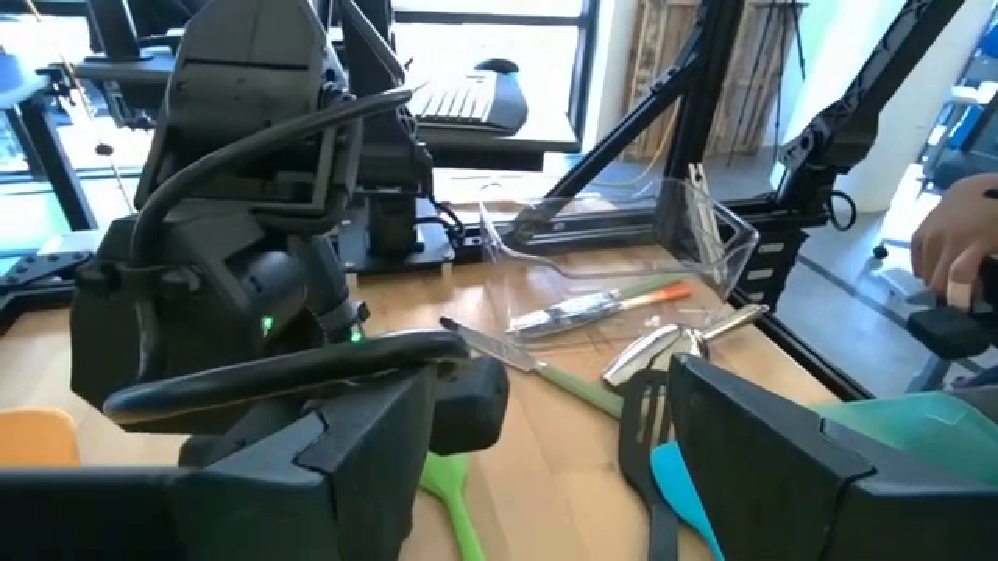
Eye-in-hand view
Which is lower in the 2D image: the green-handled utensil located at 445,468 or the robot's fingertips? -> the green-handled utensil located at 445,468
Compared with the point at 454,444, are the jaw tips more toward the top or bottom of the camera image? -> top
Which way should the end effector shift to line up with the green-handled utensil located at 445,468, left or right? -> left
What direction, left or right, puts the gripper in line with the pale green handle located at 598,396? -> right
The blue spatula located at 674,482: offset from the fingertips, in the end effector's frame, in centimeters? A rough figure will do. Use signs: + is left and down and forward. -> -11, 19, 19
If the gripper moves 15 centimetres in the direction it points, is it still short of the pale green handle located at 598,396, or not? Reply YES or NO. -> YES
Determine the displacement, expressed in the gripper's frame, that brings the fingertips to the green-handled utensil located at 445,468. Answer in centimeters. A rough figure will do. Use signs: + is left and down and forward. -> 5, 19, 20
